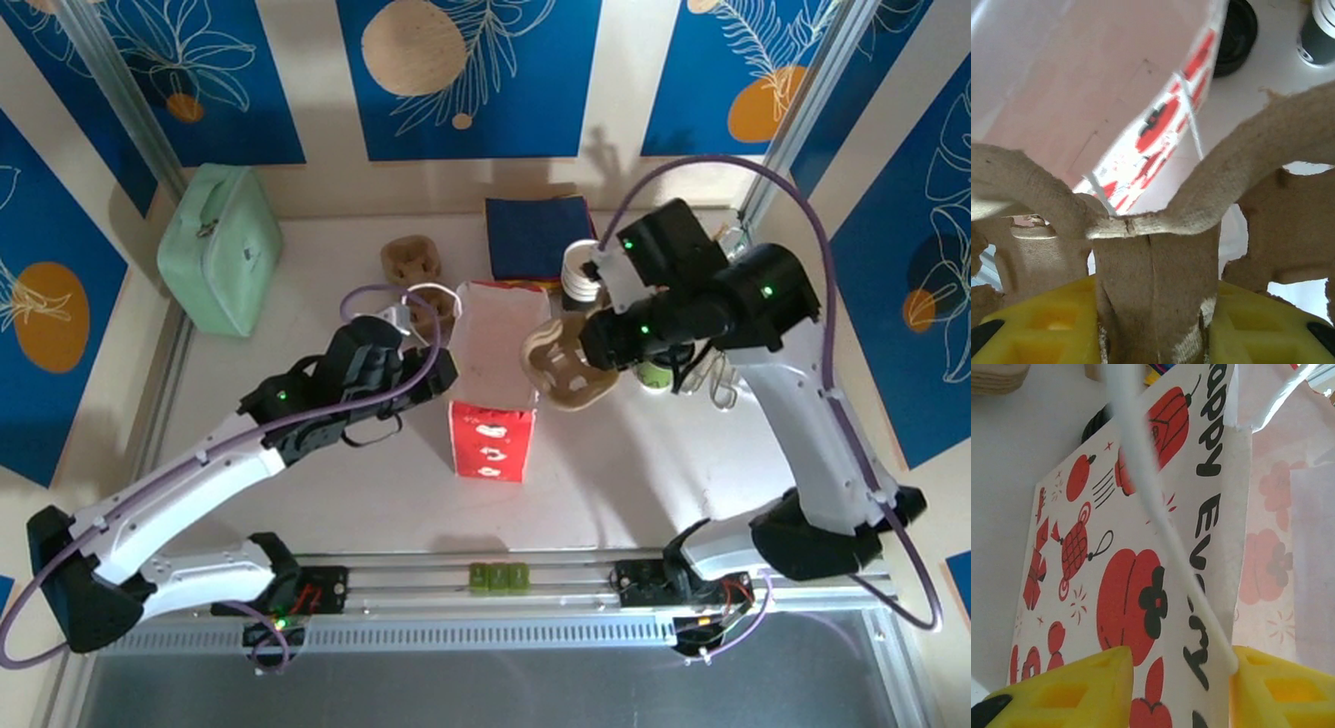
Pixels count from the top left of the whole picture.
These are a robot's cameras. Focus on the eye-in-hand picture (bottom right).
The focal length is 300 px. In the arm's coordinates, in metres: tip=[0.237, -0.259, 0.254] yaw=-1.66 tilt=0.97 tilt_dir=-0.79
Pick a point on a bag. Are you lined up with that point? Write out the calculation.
Bag: at (1104, 588)
Where the gripper would land if lowered vertically: (992, 637)
Gap right in the image: about 0.014 m
Gap up in the image: about 0.030 m
Image right, in the arm's axes = (cos(yaw), sin(yaw)) = (cos(-1.66), sin(-1.66)) = (-0.089, -0.996)
Image up, in the arm's axes = (-sin(yaw), cos(yaw)) = (0.996, -0.089)
Move = gap right * image right + gap up * image up = 0.014 * (-0.089, -0.996) + 0.030 * (0.996, -0.089) = (0.029, -0.017) m
Goal = tip + move = (0.237, -0.259) + (0.029, -0.017) = (0.266, -0.276) m
Distance to move = sqrt(0.029^2 + (-0.017)^2) = 0.034 m
Lined up (within 0.02 m)? 0.034 >= 0.02, so no
